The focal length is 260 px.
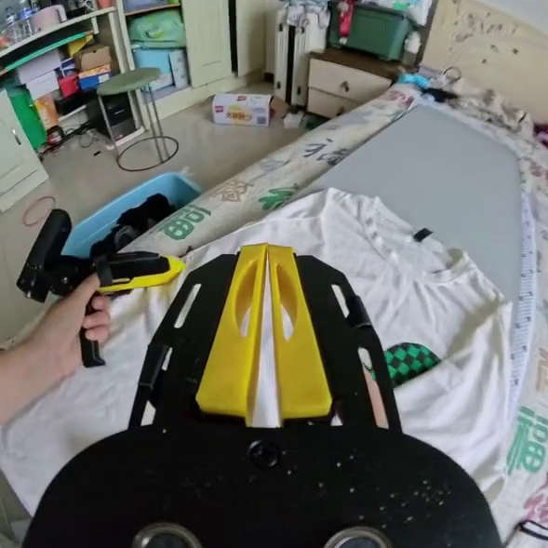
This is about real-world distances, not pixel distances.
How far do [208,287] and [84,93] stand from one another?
216.1 centimetres

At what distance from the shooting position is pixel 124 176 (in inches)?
49.86

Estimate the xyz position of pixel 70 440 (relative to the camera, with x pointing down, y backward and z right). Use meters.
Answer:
(0.202, -0.218, -0.237)

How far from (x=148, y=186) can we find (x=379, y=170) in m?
0.713

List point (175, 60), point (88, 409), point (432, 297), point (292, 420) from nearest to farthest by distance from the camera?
point (292, 420), point (88, 409), point (432, 297), point (175, 60)

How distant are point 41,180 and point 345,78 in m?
1.976

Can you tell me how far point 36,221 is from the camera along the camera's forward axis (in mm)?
1086

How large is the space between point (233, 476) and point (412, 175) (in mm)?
629

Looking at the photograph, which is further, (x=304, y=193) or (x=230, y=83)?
(x=230, y=83)

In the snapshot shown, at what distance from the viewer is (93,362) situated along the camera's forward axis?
26.1cm

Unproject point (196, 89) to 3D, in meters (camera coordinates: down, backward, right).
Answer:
(-1.421, -1.676, -0.603)

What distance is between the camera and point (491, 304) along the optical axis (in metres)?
0.325

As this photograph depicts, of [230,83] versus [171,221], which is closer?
[171,221]

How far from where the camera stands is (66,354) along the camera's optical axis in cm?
23.9

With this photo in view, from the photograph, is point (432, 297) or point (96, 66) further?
point (96, 66)

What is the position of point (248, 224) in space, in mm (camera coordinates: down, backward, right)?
(-75, -395, -39)

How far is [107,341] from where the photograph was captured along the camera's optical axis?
11.67 inches

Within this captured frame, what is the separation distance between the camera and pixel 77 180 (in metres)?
1.260

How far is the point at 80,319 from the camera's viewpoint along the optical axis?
0.797 feet

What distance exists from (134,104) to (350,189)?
168.5 cm

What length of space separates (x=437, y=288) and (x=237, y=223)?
1.109ft

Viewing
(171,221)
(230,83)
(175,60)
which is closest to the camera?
(171,221)

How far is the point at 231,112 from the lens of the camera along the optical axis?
1471 mm
